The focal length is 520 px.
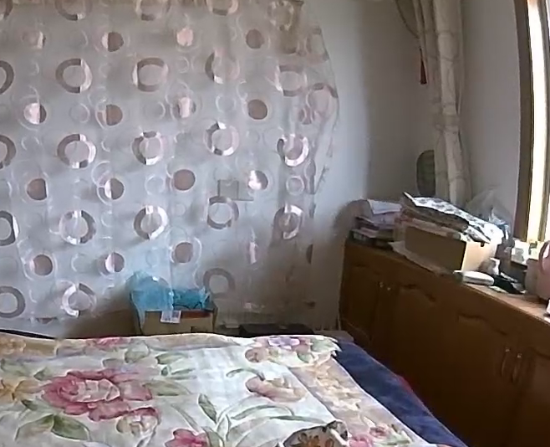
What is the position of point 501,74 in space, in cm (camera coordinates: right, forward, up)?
(101.6, 204.6, 69.2)

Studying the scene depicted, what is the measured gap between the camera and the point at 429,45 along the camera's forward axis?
223.8 centimetres

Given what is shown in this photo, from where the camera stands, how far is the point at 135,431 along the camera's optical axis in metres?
0.94

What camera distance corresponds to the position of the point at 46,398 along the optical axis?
1.00 metres

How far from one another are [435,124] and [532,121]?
48.5 centimetres

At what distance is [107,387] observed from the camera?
1106mm

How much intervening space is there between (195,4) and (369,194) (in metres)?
1.16

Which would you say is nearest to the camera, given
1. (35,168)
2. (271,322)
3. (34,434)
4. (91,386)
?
(34,434)

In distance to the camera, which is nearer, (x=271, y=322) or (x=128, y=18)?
(x=128, y=18)

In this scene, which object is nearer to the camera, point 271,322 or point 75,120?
point 75,120

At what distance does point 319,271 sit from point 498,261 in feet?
2.80

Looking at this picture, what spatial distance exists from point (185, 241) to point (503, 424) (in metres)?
1.43

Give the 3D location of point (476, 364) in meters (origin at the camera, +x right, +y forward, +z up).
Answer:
(0.729, 1.673, -0.431)

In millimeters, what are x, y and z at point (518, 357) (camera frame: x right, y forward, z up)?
(815, 1513, -362)

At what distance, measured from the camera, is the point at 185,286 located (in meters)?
2.16

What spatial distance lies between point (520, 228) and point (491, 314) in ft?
1.77

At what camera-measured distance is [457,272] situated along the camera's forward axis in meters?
1.84

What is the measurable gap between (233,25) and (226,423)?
168.8 centimetres

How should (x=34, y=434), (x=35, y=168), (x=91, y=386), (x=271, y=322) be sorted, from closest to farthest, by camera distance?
(x=34, y=434) < (x=91, y=386) < (x=35, y=168) < (x=271, y=322)

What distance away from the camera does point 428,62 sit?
227.2 centimetres

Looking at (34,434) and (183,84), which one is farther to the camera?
(183,84)

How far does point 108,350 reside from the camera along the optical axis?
4.346 ft

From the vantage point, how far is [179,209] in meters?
2.13
